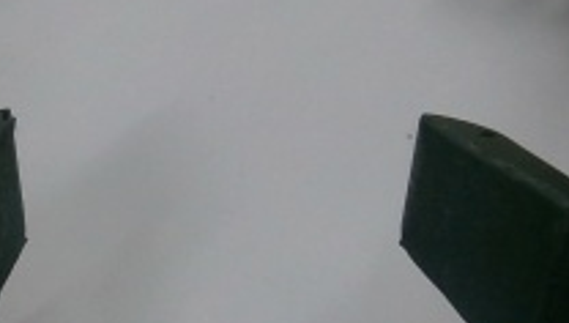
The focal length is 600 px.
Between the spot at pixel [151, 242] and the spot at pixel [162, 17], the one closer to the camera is the spot at pixel [151, 242].
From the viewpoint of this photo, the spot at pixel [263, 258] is 182 mm away.
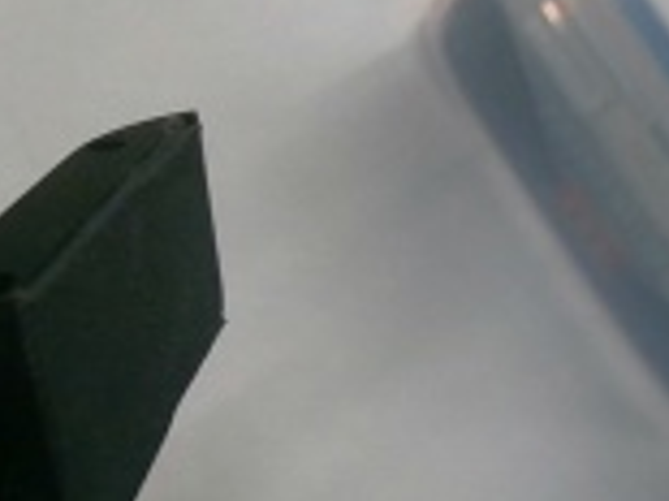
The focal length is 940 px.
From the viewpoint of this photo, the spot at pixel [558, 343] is 183 mm away.
